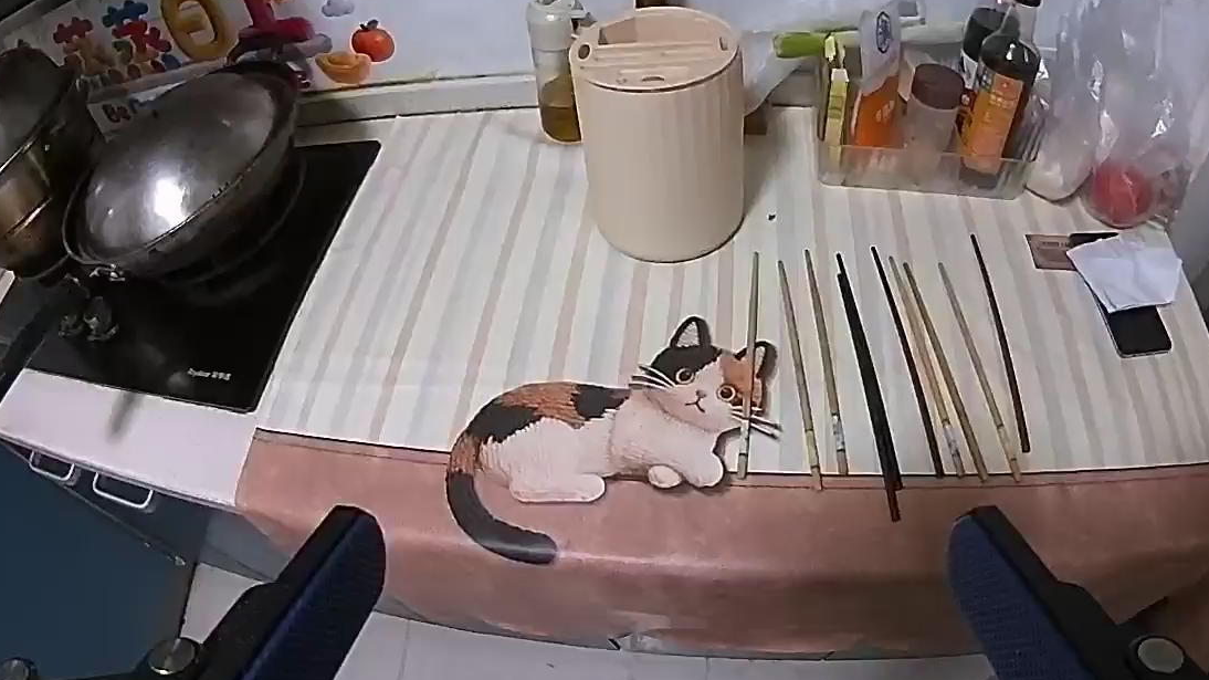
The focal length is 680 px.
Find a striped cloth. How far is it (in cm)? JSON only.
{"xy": [461, 269], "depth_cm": 66.5}
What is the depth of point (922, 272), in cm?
62.7
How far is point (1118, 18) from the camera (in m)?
0.519
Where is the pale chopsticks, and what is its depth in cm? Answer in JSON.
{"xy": [949, 379], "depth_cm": 55.7}
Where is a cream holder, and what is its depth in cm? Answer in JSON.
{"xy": [661, 136], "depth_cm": 53.3}
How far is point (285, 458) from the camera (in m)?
0.551
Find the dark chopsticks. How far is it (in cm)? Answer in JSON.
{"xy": [868, 380], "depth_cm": 56.2}
